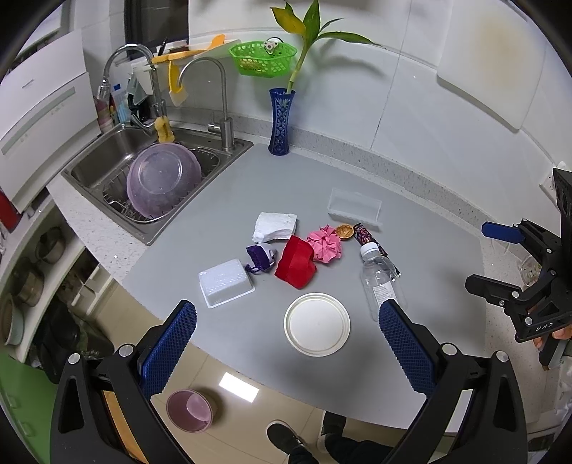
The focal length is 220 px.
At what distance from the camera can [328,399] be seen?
24.4 cm

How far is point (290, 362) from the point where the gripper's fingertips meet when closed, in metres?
0.196

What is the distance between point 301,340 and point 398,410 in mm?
199

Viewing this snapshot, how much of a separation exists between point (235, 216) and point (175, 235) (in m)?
0.122

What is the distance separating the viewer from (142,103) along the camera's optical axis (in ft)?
1.995

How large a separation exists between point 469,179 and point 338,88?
401 mm

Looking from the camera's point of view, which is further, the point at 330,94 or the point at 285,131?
the point at 285,131

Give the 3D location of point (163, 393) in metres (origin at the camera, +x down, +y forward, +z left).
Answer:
(0.785, 0.799, 0.646)

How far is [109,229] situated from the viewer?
37.1cm

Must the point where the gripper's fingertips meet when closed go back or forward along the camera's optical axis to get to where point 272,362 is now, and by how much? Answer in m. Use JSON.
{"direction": "forward", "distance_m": 0.142}

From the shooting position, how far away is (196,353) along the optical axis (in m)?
0.963

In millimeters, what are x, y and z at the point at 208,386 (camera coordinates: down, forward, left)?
(721, 867, 397)

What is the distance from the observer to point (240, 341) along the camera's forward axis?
0.937 ft

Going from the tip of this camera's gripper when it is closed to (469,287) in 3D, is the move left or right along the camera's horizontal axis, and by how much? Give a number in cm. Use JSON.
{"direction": "right", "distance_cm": 15.2}

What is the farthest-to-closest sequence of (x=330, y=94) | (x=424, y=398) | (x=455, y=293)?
(x=330, y=94) > (x=455, y=293) > (x=424, y=398)

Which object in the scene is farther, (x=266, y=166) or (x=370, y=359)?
(x=266, y=166)

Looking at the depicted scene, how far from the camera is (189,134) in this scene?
609mm

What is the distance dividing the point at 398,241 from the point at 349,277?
14.9cm

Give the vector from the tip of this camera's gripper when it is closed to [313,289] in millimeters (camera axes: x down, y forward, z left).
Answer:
(41, 213, -40)

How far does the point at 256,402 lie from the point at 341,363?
2.828ft

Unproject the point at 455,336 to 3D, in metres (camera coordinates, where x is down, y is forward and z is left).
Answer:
(0.179, 0.297, -0.317)

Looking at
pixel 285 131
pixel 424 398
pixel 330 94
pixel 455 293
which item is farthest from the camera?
pixel 285 131

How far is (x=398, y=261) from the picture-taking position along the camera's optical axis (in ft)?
1.271

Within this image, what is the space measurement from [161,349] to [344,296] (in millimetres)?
309

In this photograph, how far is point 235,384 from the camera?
892mm

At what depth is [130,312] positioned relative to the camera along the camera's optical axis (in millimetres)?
1024

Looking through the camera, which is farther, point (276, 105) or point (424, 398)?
point (276, 105)
